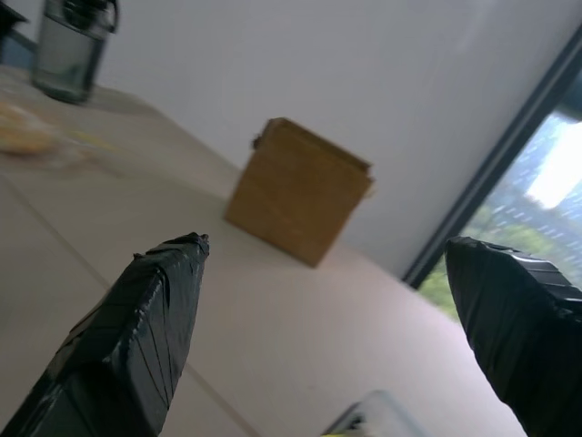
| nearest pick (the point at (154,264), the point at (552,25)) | the point at (154,264) |
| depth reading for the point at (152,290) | 65 mm |
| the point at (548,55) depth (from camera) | 897 mm |
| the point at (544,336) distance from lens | 63 mm |
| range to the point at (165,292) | 71 mm |
